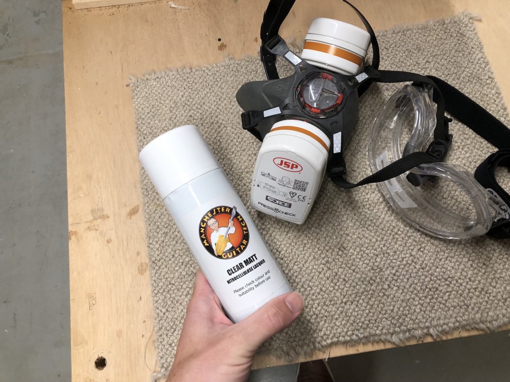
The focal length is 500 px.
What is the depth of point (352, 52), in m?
0.500
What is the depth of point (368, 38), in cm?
50.2
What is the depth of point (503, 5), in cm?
57.7
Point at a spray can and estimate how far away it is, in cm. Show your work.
Position in the image: (212, 221)
Opposite edges: (163, 134), (261, 305)
Apparent size = √((261 - 163)² + (305 - 134)²) = 197 px
Actual size ≈ 18.5 cm
Depth = focal length · actual size / apparent size = 500 · 18.5 / 197 = 47.0 cm
